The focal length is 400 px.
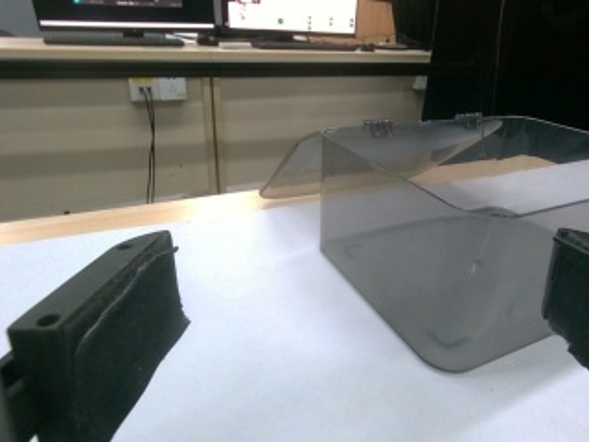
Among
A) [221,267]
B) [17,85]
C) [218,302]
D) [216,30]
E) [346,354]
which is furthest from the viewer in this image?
[216,30]

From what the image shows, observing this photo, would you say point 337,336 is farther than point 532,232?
Yes

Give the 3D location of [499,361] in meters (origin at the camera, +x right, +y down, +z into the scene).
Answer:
(0.119, 0.082, 0.223)

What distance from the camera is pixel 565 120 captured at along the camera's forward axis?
1262 millimetres

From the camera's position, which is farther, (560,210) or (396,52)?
(396,52)

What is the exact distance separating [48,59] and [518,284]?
39.40 inches

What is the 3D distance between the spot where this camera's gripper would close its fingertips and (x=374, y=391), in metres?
0.126

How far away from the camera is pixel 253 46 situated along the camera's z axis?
1.591 meters

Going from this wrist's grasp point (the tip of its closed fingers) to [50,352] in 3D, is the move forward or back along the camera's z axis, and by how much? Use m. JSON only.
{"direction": "back", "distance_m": 0.054}

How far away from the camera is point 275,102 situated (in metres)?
1.519

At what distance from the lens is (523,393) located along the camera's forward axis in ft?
0.668

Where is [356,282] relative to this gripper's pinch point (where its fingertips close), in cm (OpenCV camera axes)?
(2.7, 3.6, 16.7)

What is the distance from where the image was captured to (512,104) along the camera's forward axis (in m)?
1.406

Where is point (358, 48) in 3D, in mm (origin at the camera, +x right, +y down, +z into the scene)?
(280, -754, 1733)

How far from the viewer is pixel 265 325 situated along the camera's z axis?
251mm

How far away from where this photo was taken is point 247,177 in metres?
1.616

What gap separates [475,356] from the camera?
21.3 cm

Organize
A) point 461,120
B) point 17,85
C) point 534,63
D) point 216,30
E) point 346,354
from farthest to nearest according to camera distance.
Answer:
point 216,30, point 534,63, point 17,85, point 461,120, point 346,354

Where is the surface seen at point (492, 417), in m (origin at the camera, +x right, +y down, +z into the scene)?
(0.099, 0.098, 0.191)

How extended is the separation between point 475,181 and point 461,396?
25.7cm

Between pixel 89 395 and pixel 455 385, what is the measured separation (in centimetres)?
19.7

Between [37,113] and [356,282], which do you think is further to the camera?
[37,113]

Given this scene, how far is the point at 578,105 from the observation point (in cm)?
121.2

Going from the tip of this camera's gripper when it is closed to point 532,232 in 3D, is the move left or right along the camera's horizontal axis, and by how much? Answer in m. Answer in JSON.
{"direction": "right", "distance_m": 0.097}

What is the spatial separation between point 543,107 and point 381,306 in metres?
1.408

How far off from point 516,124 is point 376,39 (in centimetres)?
183.0
